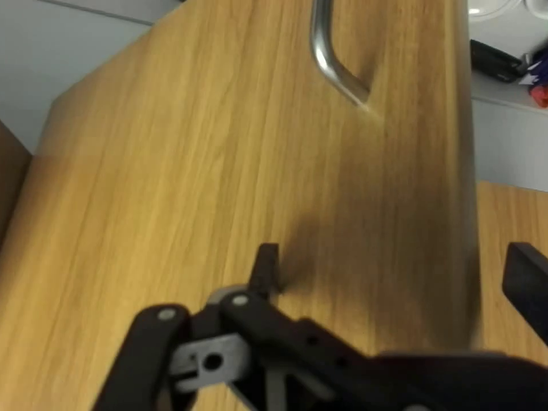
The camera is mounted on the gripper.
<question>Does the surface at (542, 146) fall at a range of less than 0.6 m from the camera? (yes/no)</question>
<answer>no</answer>
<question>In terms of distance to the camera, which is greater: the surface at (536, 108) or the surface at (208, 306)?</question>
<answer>surface at (536, 108)</answer>
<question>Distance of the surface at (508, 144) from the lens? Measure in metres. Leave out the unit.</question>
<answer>1.017</answer>
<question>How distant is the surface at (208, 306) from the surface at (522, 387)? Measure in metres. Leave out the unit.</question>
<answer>0.081</answer>
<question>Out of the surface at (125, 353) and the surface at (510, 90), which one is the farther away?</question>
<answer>surface at (510, 90)</answer>
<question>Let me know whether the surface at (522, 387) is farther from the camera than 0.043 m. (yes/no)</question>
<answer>yes</answer>
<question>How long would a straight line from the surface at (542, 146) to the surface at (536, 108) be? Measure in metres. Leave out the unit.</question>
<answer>0.103</answer>
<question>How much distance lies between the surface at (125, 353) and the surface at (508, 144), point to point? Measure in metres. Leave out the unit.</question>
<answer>1.129</answer>
